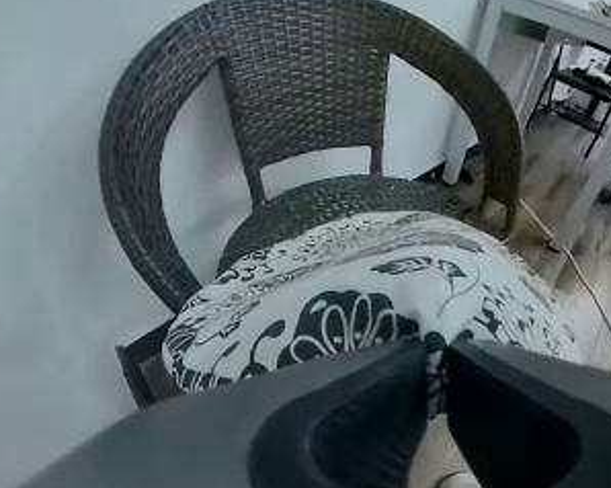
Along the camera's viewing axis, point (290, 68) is 45.2 cm out.
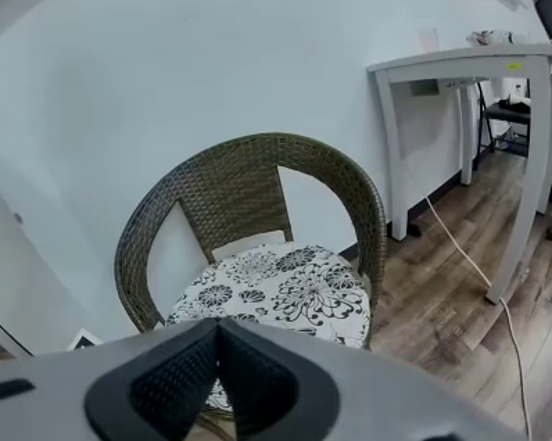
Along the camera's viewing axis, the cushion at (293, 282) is 42.8 cm out.
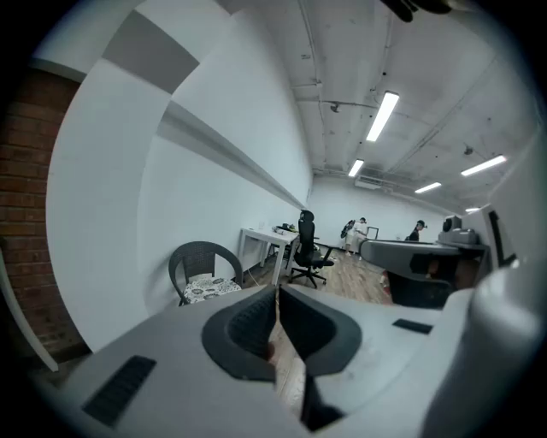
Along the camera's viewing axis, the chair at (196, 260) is 91.2 cm out.
